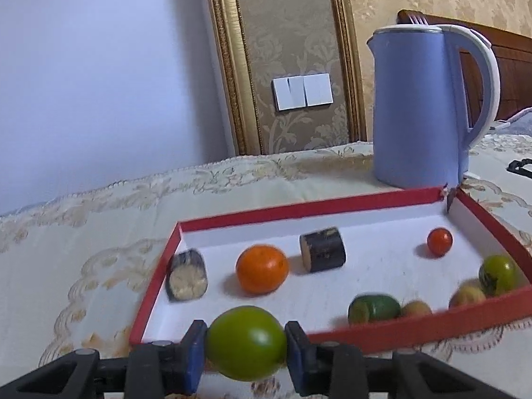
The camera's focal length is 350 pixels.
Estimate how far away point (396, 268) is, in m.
0.30
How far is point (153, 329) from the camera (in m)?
0.26
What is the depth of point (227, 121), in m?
0.91
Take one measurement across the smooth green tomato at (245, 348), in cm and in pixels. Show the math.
Physical size ≈ 3.1 cm
Edges: (244, 381), (248, 305)
Size in the image = √((248 − 244)² + (381 − 305)²) = 76 px
